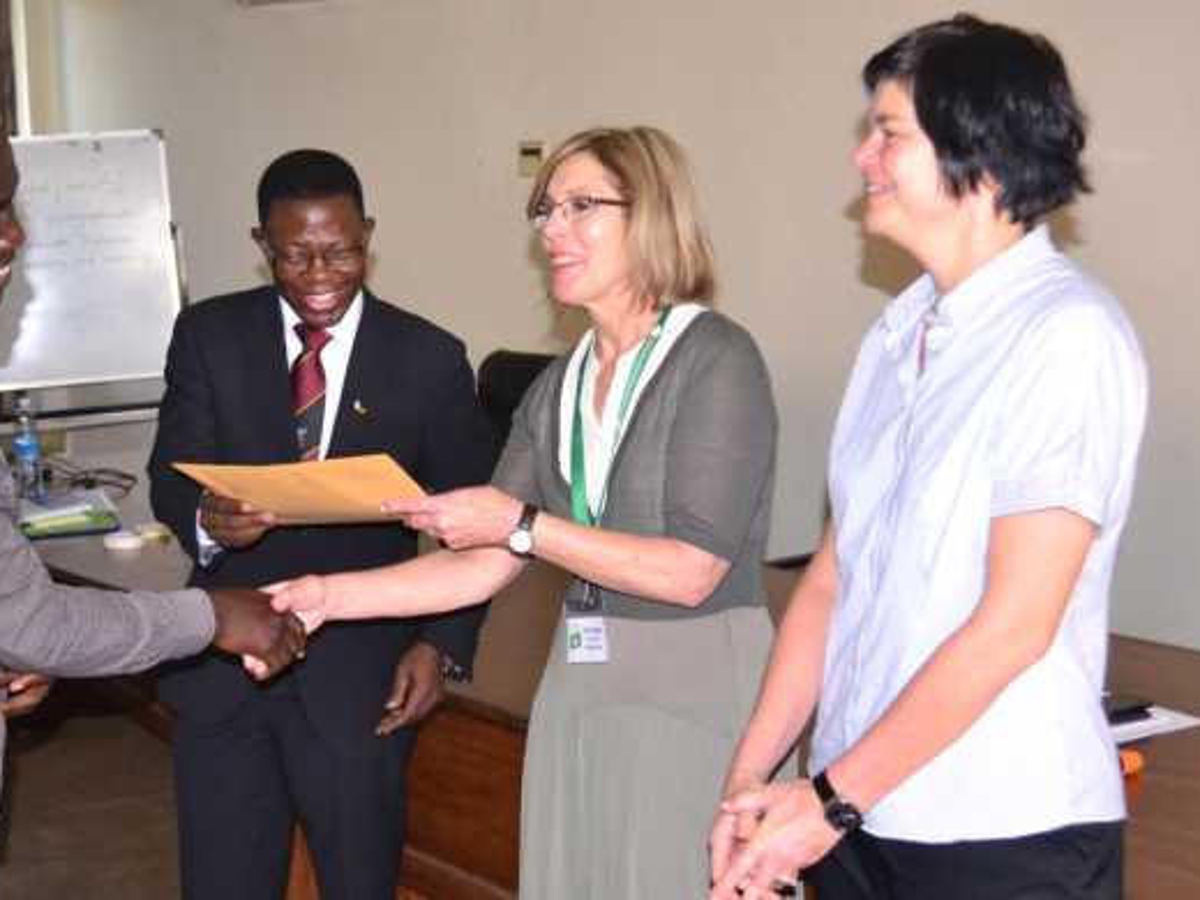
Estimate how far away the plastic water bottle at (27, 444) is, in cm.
474.6
